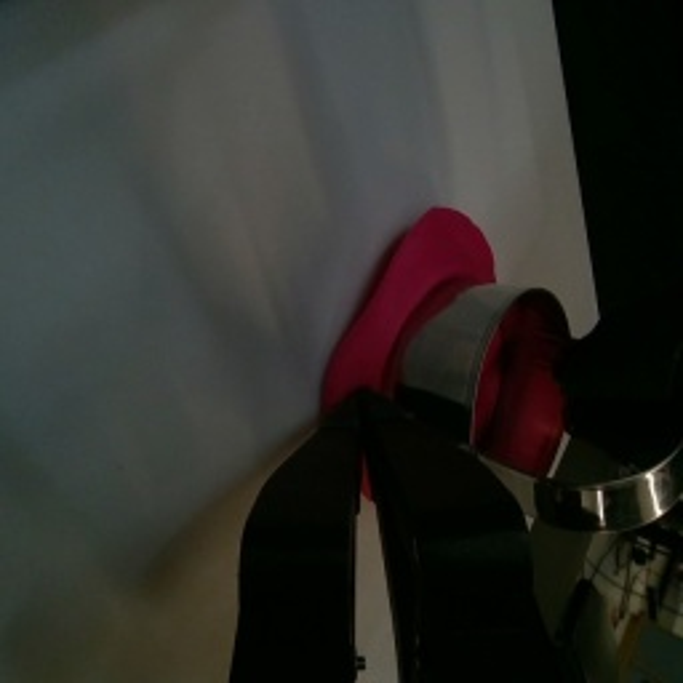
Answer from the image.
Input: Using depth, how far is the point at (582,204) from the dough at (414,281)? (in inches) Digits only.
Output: 7.6
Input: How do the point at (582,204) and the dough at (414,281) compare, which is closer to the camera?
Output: dough at (414,281)
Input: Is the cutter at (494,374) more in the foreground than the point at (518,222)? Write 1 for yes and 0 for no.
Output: 1
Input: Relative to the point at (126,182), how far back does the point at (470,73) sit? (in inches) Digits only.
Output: 3.3
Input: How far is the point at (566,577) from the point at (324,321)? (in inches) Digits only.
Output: 12.1
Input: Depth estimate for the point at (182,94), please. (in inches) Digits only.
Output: 4.5
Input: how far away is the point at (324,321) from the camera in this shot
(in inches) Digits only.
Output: 5.9
